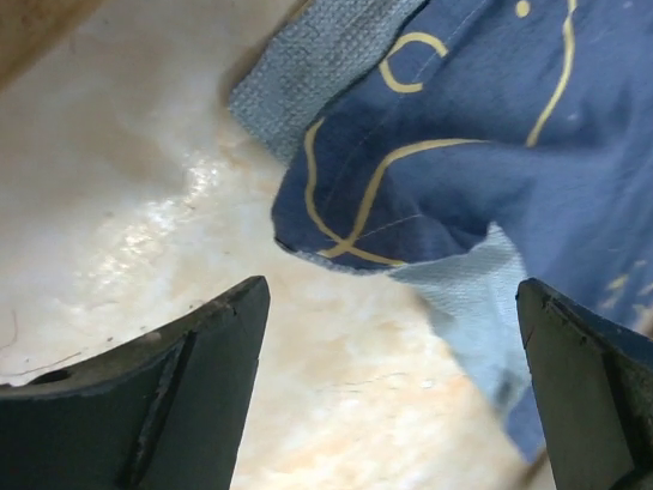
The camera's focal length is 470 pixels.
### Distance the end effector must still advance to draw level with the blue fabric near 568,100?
About 133 mm.

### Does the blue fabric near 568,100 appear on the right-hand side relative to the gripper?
yes

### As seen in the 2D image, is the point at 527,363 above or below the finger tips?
Below.

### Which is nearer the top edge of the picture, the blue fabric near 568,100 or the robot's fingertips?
The blue fabric near 568,100.

